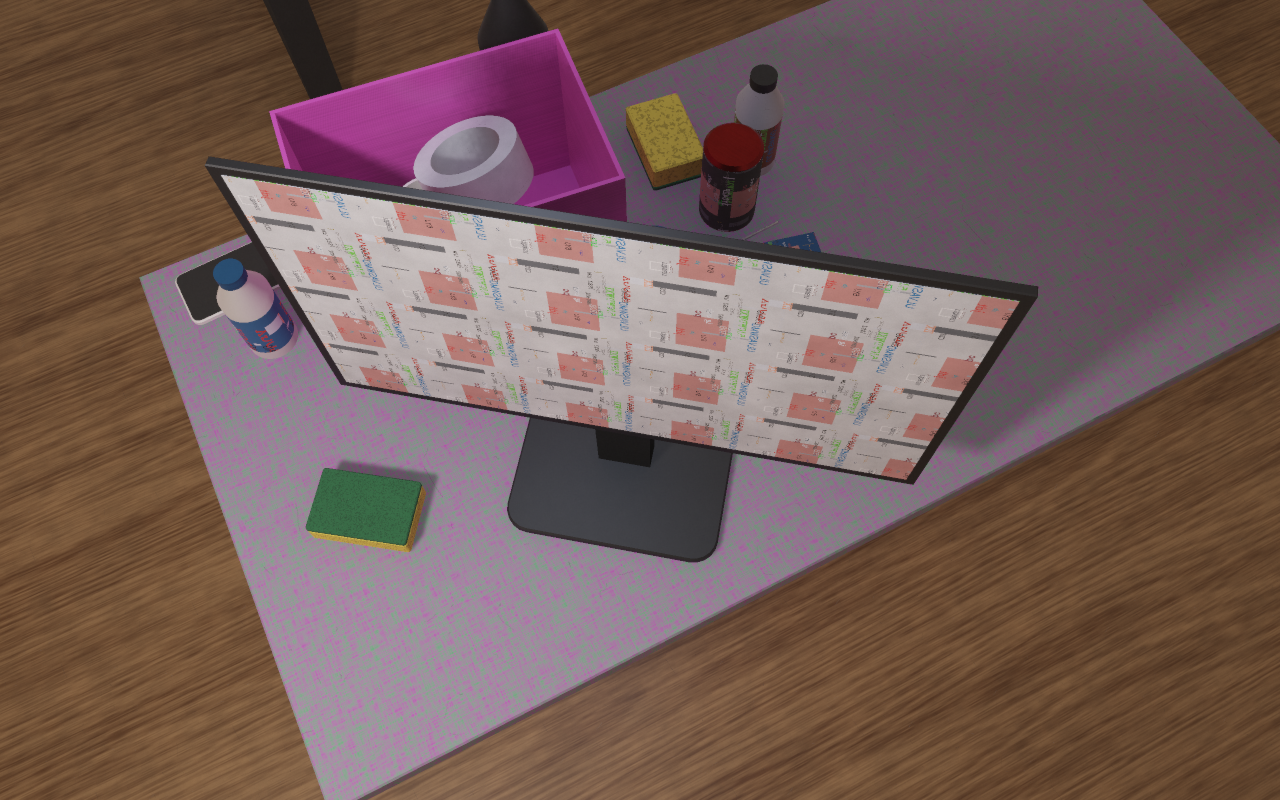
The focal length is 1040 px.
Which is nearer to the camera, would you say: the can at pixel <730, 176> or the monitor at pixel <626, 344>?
monitor

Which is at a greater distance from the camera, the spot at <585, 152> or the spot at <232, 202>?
spot at <585, 152>

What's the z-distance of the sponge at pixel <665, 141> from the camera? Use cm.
123.2

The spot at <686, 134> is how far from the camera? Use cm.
123.6

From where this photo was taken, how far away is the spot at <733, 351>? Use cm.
80.3

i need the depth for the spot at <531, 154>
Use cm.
122.0

